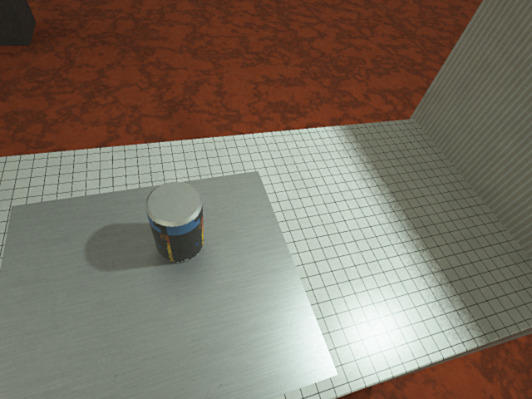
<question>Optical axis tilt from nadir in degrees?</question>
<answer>38</answer>
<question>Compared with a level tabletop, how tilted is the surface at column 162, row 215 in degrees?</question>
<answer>2</answer>
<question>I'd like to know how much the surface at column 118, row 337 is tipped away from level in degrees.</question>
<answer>0</answer>
